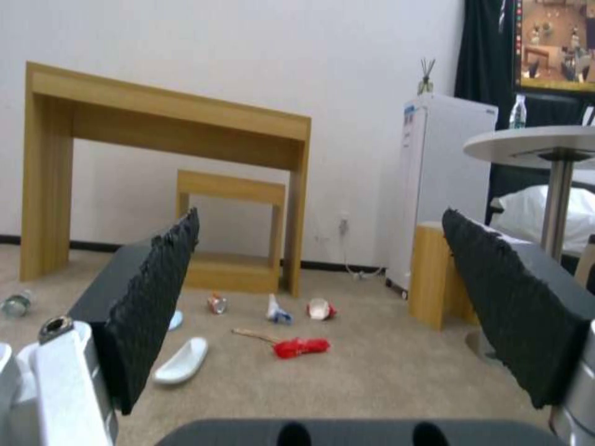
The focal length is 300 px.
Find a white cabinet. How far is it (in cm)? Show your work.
Pixel: (436, 186)
Edges: (402, 189), (485, 200)
Apparent size = √((485 − 402)² + (200 − 189)²) = 84 px
Real size ≈ 54.3 cm
Distance = focal length × real size ÷ apparent size = 300 × 54.3 ÷ 84 = 193.9 cm
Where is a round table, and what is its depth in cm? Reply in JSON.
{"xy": [546, 145], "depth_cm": 114.3}
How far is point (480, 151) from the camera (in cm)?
142.4
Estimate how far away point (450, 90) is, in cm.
256.4
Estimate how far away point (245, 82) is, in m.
2.199
